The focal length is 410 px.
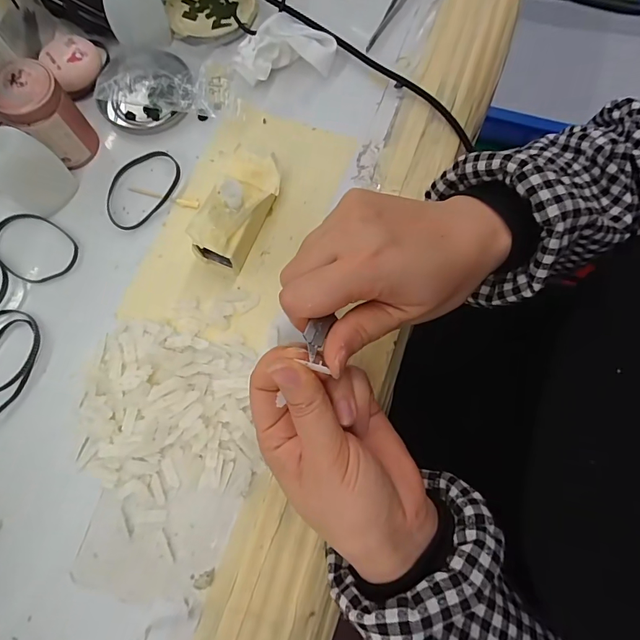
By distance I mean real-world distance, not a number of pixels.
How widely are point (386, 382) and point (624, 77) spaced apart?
0.612m

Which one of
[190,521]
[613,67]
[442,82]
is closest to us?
[190,521]

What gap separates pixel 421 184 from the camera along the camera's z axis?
0.321m

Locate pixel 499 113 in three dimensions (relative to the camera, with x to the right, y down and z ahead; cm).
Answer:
(20.1, -23.4, 46.5)

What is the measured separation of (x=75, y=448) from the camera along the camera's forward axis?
266 millimetres

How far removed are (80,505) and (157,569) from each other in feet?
0.208

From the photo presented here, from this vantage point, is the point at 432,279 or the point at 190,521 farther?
the point at 190,521

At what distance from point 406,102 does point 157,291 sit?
0.251 meters

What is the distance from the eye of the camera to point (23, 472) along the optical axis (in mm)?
264

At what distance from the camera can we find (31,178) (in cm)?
27.6

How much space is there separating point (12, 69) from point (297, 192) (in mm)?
210

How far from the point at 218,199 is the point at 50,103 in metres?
0.129

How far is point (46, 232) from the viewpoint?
11.86 inches

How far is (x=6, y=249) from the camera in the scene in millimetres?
295

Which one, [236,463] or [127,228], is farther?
[127,228]

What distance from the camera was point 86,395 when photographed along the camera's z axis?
0.272 meters

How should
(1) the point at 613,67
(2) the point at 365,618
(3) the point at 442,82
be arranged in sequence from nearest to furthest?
(2) the point at 365,618 → (3) the point at 442,82 → (1) the point at 613,67

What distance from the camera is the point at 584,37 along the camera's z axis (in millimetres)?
556

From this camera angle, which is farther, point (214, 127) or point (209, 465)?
point (214, 127)

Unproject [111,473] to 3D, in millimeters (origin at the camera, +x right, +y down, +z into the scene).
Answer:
(-134, 98, 262)

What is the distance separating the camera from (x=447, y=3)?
36.2 cm

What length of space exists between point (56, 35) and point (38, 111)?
0.145 metres

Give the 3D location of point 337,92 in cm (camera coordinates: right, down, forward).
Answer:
(1.4, -19.4, 34.3)
